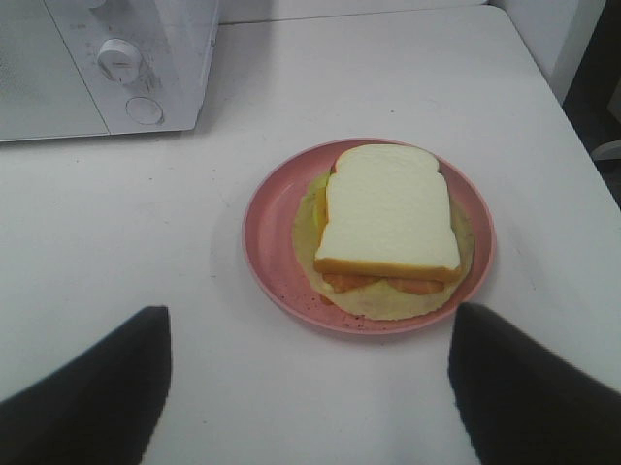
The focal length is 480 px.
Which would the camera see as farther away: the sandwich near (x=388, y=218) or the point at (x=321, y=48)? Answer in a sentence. Out of the sandwich near (x=388, y=218) and the point at (x=321, y=48), the one further from the camera is the point at (x=321, y=48).
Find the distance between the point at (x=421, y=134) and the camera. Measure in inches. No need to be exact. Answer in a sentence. The range from the camera to the point at (x=421, y=134) is 21 in.
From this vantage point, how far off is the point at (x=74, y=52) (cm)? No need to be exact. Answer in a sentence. In camera coordinates, the point at (x=74, y=52) has a depth of 45 cm.
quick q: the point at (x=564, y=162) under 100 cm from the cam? yes
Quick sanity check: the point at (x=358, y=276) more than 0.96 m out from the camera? no
